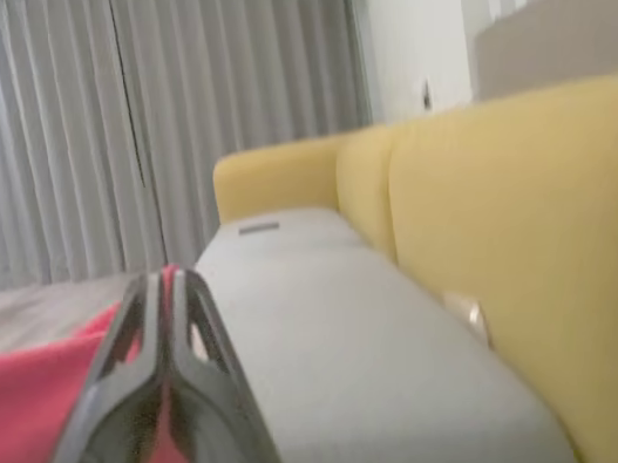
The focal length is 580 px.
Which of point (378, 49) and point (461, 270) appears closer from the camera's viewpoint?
point (461, 270)

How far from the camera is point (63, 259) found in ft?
12.60

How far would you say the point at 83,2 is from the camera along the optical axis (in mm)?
3640

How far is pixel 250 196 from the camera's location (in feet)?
9.86

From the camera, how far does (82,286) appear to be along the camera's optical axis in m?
3.56

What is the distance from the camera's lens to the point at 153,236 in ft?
12.73

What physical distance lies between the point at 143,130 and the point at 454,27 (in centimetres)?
238.9

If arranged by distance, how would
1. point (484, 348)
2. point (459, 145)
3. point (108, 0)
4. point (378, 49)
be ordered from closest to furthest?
point (484, 348)
point (459, 145)
point (378, 49)
point (108, 0)

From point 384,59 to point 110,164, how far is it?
1.87m

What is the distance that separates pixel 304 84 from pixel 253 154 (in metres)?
0.99

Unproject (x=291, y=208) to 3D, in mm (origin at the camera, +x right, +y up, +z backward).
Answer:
(-93, 118, -2979)

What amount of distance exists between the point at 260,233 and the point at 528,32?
1.03 meters

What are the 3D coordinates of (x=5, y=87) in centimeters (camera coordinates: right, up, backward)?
(-205.7, 100.9, -363.7)

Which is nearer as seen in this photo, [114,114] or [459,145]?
[459,145]

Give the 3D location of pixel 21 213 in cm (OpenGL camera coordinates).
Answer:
(-200.7, 13.1, -376.7)

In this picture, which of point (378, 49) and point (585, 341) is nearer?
point (585, 341)

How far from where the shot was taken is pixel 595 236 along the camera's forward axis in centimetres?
63.8

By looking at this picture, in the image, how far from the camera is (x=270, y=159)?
2.99 meters

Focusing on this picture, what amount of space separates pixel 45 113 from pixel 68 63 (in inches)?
14.60

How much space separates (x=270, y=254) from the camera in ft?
5.52

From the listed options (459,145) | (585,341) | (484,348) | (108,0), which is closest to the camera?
(585,341)

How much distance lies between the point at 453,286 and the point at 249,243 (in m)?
0.92

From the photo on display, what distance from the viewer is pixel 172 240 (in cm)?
390.5
